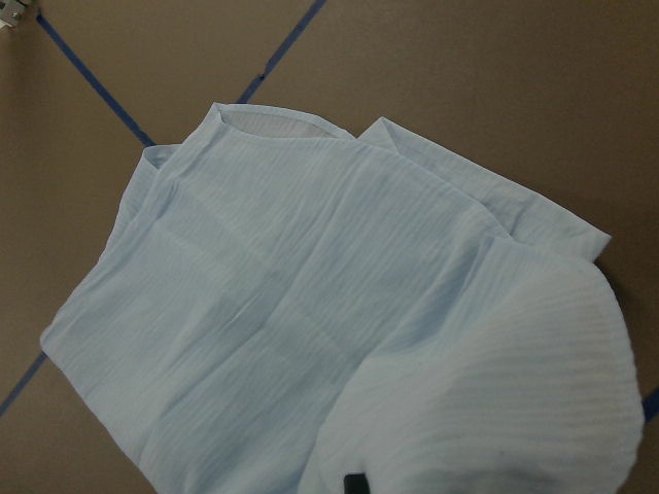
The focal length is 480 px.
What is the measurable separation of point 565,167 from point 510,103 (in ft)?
0.207

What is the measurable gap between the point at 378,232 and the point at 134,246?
0.251m

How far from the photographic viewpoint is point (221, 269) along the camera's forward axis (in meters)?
0.423

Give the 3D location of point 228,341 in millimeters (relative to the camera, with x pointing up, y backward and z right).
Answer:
(-82, -408, -88)

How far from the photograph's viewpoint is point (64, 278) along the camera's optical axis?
0.512 meters

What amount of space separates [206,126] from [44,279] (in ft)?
0.839

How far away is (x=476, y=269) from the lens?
334 mm

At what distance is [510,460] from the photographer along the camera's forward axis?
192 mm

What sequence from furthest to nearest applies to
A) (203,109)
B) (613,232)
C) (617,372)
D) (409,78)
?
(203,109) → (409,78) → (613,232) → (617,372)

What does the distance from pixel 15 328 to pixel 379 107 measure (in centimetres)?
46.4

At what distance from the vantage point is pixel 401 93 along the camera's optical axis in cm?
38.6

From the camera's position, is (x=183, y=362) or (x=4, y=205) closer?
(x=183, y=362)

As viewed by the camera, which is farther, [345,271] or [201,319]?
[201,319]

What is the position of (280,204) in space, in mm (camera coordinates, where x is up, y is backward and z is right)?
(36, -414, -44)

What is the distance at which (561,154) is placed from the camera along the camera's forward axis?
329 mm

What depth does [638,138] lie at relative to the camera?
31.2 centimetres

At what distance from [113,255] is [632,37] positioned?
18.74 inches

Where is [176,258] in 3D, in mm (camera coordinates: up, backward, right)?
(-13, -446, -144)

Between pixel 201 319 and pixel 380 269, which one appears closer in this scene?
pixel 380 269

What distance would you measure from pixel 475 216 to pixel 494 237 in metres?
0.020

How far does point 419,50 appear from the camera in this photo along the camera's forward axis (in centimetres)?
38.5

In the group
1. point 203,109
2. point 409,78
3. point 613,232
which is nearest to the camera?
point 613,232

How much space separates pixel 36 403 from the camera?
1.631 ft
